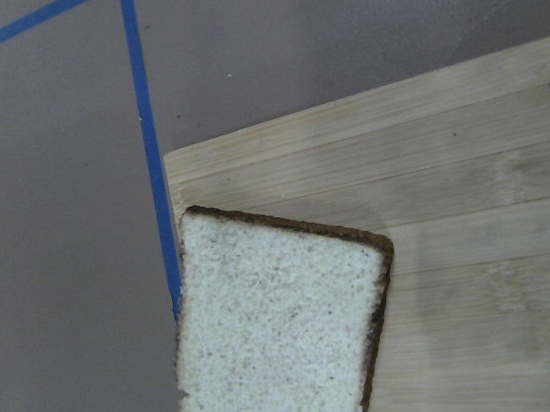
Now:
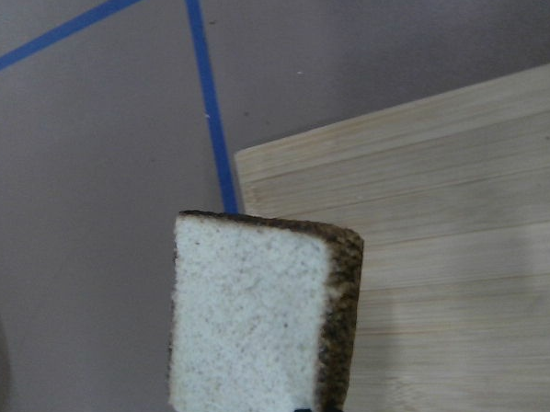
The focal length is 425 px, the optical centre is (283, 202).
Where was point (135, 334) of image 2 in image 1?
[65, 344]
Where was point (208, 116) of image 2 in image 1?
[141, 119]
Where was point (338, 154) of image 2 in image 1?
[263, 154]
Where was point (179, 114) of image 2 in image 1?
[113, 117]
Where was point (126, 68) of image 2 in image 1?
[62, 72]
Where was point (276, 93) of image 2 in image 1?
[206, 95]
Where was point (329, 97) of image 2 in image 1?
[256, 99]
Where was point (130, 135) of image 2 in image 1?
[64, 139]
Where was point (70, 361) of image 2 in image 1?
out of view
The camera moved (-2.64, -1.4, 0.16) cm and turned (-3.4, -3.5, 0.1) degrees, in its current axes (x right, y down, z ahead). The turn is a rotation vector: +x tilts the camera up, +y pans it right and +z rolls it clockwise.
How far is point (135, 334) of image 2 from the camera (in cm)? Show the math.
In image 1: (65, 344)
Lens distortion: small
With the camera's turn undone = (65, 344) rotated by (3.4, 3.5, -0.1) degrees = (100, 313)
Shift in x = 100 - 135 = -35 px
Pixels from centre = 100 - 283 = -183 px
Depth = (focal length × move right - pixels from centre × move ahead) / shift = (425 × (-2.64) - (-183) × 0.16) / (-35) = (-1122 - (-29.28)) / (-35) = -1092.72 / (-35) = 31.2 cm
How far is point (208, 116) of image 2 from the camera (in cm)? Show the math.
In image 1: (141, 119)
Lens distortion: small
With the camera's turn undone = (141, 119) rotated by (3.4, 3.5, -0.1) degrees = (167, 94)
Shift in x = 167 - 208 = -41 px
Pixels from centre = 167 - 283 = -116 px
Depth = (focal length × move right - pixels from centre × move ahead) / shift = (425 × (-2.64) - (-116) × 0.16) / (-41) = (-1122 - (-18.56)) / (-41) = -1103.44 / (-41) = 26.9 cm
